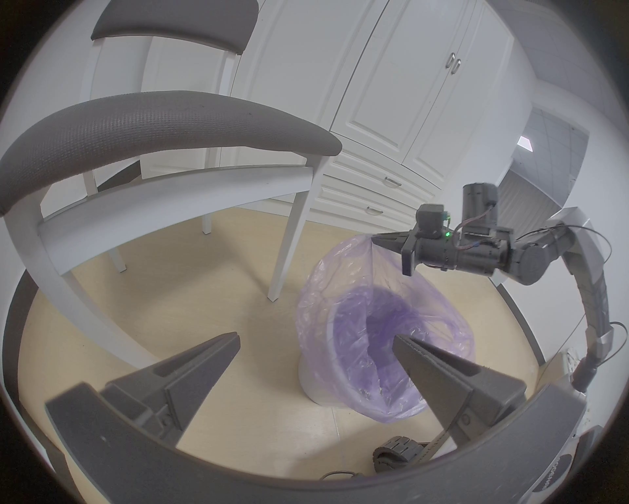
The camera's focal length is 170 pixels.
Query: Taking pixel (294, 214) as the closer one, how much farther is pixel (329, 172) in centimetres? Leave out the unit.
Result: 40.4
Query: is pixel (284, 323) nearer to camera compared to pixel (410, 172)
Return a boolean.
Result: True
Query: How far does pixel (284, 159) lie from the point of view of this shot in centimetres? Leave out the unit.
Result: 64.7
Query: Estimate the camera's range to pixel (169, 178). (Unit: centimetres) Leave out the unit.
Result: 9.0
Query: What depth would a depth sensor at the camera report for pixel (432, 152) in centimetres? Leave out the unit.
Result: 68.7
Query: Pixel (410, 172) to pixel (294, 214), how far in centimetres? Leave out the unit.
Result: 78.1
